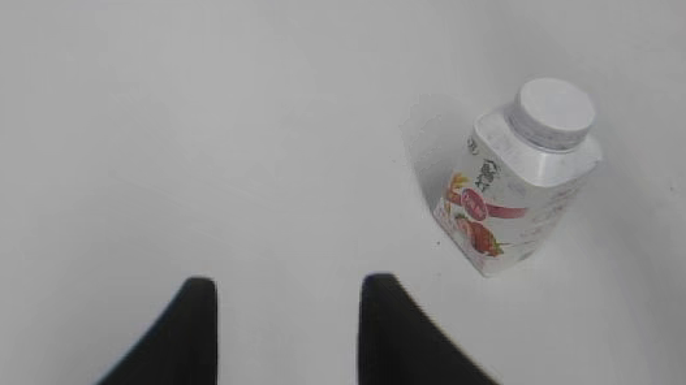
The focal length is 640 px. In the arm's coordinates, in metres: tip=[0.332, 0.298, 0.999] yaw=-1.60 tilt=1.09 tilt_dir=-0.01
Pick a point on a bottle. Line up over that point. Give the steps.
Bottle: pixel (512, 187)
Where the gripper would land: below the picture
Error right in the picture ≈ 0.111 m
Error up in the picture ≈ 0.140 m
Picture right, in the arm's axes = (cos(yaw), sin(yaw)) = (cos(-1.60), sin(-1.60)) = (-0.029, -1.000)
Picture up, in the arm's axes = (-sin(yaw), cos(yaw)) = (1.000, -0.029)
Move = error right × picture right + error up × picture up = 0.111 × (-0.029, -1.000) + 0.140 × (1.000, -0.029) = (0.137, -0.115) m
Target = tip + move = (0.332, 0.298) + (0.137, -0.115) = (0.469, 0.183) m
Distance to move = √(0.137² + (-0.115)²) = 0.179 m
Lined up to begin with (within 0.02 m)? 0.179 ≥ 0.02, so no
